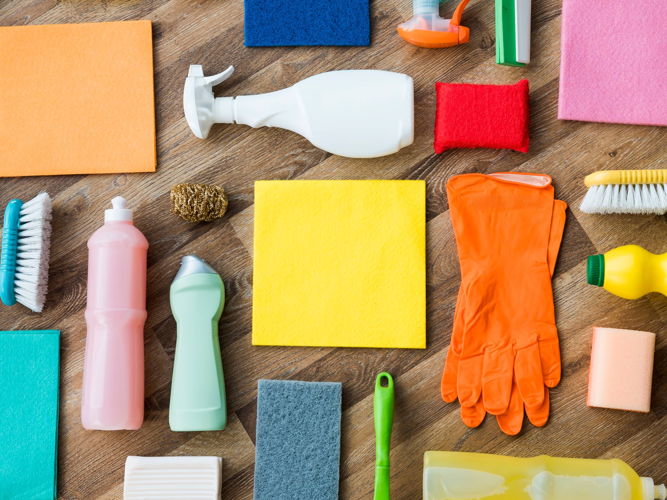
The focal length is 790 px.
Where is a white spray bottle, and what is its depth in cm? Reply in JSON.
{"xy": [316, 109], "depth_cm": 92.6}
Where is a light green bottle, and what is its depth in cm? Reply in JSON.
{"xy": [197, 348], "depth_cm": 92.2}
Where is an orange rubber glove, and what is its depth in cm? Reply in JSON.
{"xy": [505, 297], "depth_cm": 94.1}
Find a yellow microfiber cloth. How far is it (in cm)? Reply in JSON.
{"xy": [338, 263], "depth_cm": 95.2}
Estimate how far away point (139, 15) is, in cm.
98.7
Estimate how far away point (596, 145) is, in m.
0.952
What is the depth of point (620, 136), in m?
0.952
